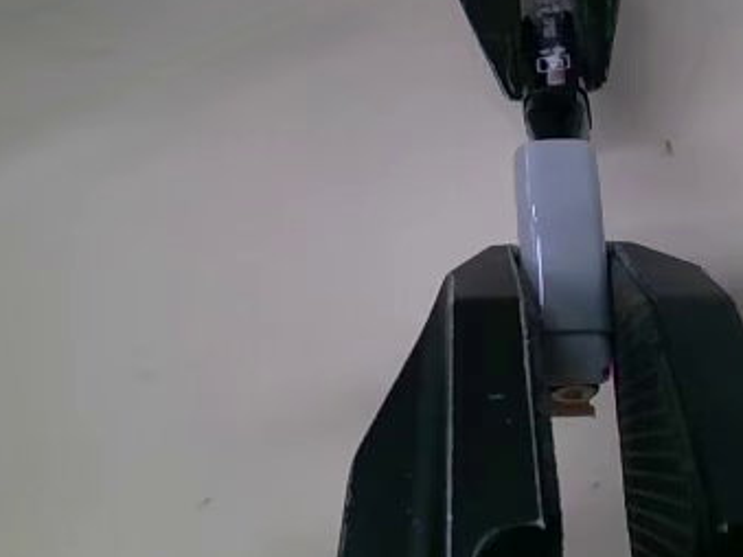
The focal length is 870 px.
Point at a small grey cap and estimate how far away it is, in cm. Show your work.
Position in the image: (555, 233)
Endpoints: (553, 139), (572, 390)
Size in pixels = sqrt((572 - 553)^2 + (390 - 139)^2) = 252 px
Actual size: about 2.8 cm
Depth = focal length * actual size / size in pixels = 870 * 2.8 / 252 = 9.7 cm
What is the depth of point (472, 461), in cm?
6.4
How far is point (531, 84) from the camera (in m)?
0.13
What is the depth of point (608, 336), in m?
0.09
